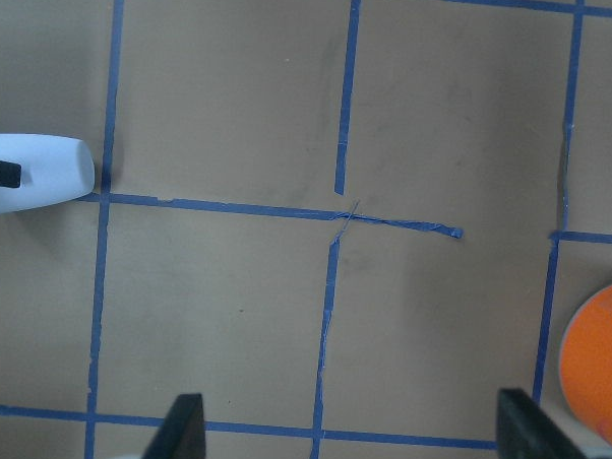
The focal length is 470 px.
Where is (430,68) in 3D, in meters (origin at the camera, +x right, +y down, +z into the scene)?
(0.130, -0.169, 0.493)

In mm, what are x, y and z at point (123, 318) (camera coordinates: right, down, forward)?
(-194, 95, 504)

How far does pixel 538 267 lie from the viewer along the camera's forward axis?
1.659 ft

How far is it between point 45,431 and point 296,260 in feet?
1.078

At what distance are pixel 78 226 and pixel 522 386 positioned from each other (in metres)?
0.507

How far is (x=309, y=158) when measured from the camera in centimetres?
49.7

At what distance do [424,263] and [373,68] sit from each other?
0.698 ft

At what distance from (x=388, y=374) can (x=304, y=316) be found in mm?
112

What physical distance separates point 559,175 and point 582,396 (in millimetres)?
226

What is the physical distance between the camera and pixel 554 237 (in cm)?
50.4

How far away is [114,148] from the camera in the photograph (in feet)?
1.622

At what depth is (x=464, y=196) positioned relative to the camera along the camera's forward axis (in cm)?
50.1

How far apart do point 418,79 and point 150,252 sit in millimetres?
335

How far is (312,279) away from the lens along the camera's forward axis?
503 millimetres

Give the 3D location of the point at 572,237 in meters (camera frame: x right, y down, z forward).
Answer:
(0.287, 0.008, 0.504)

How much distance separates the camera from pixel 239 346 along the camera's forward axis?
19.94 inches

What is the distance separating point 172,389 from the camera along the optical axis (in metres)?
0.508

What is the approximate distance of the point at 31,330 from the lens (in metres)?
0.503
